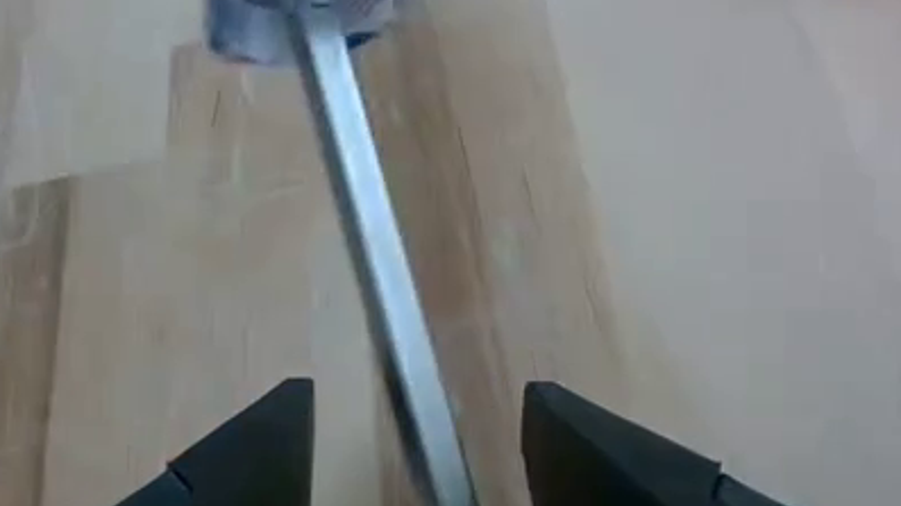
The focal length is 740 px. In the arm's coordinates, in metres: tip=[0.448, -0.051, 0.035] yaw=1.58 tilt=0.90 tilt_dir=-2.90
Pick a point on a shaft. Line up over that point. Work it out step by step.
Shaft: pixel (430, 466)
Going straight down, the gripper lands at: (445, 454)
Gap right in the picture ≈ -0.003 m
Gap up in the picture ≈ -0.002 m
Picture right, in the arm's axes = (cos(yaw), sin(yaw)) = (cos(1.58), sin(1.58)) = (-0.009, 1.000)
Picture up, in the arm's axes = (-sin(yaw), cos(yaw)) = (-1.000, -0.009)
Move = gap right * picture right + gap up * picture up = -0.003 * (-0.009, 1.000) + (-0.002) * (-1.000, -0.009) = (0.002, -0.003) m
Goal = tip + move = (0.448, -0.051) + (0.002, -0.003) = (0.450, -0.054) m
Distance to move = sqrt(0.002^2 + (-0.003)^2) = 0.004 m
Lined up to begin with (within 0.02 m)? 0.004 < 0.02, so yes
